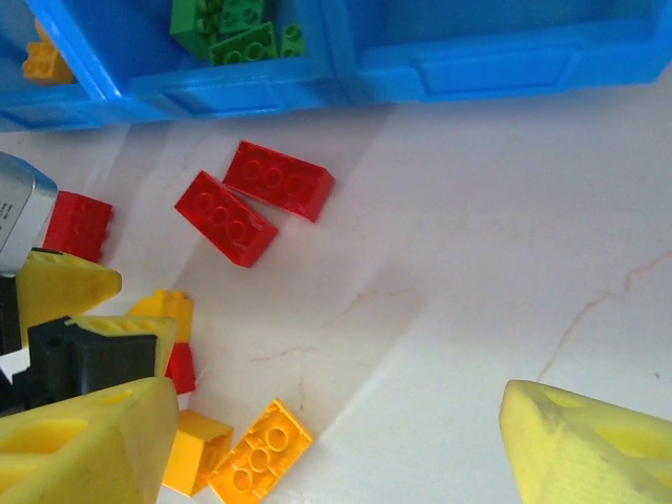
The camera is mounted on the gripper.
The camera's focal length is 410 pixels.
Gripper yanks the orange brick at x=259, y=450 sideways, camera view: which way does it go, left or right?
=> right
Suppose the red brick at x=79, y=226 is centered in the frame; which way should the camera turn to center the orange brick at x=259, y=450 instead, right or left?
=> right
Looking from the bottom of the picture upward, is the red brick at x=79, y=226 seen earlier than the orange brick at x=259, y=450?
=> no
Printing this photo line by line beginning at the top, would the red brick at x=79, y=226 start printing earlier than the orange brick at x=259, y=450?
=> yes
